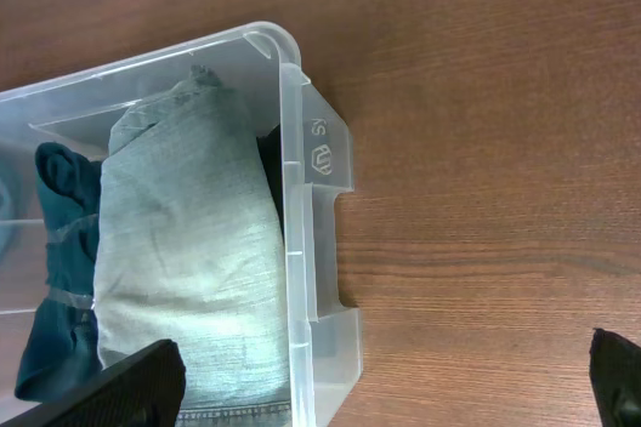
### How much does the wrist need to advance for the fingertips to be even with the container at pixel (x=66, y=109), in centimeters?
25.3 cm

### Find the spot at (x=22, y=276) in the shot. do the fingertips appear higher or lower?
lower

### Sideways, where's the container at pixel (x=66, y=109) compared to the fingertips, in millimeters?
250 mm to the left

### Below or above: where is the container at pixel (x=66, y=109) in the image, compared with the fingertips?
above

